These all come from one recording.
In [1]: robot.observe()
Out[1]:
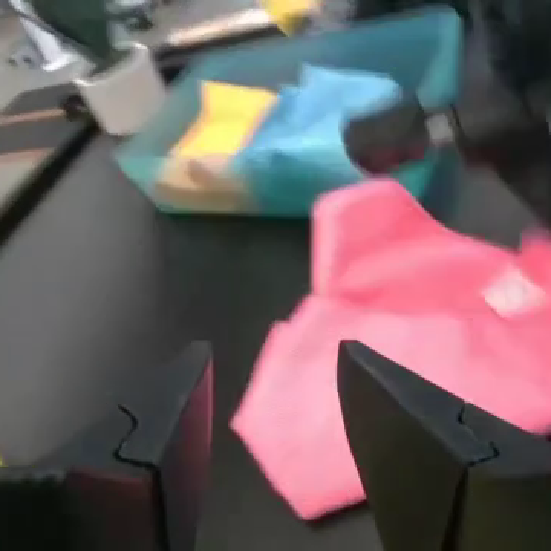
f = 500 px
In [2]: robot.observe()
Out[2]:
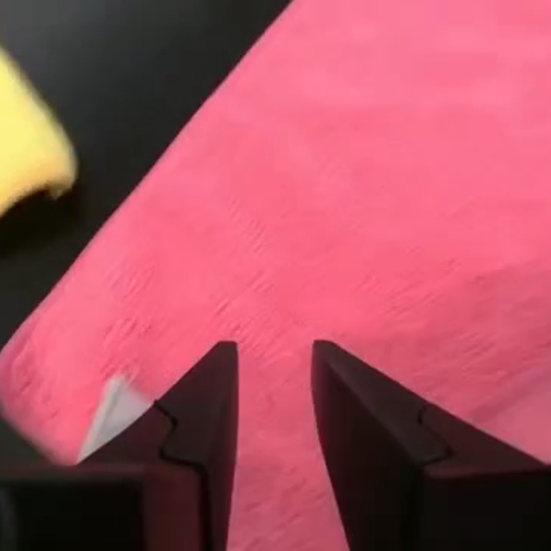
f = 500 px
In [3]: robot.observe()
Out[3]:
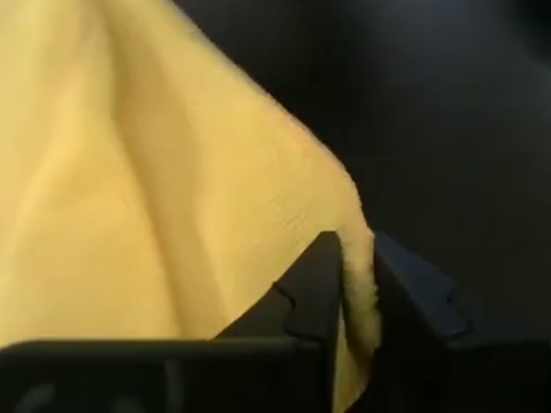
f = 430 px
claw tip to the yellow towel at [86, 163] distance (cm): 9.4
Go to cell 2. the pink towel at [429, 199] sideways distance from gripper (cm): right 5.1
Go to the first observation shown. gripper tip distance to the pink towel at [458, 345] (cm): 17.1
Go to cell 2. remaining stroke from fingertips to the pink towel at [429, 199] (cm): 5.7
